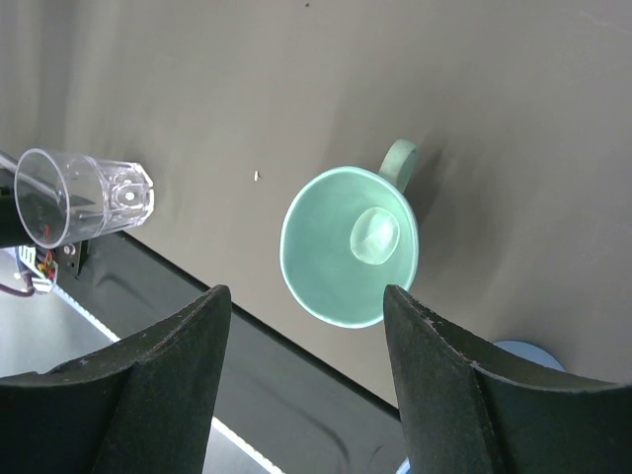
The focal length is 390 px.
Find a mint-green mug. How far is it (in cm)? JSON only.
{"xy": [350, 241], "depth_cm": 28.0}
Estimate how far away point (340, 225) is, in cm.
26.9
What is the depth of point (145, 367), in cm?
7.4
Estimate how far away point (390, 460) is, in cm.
29.8
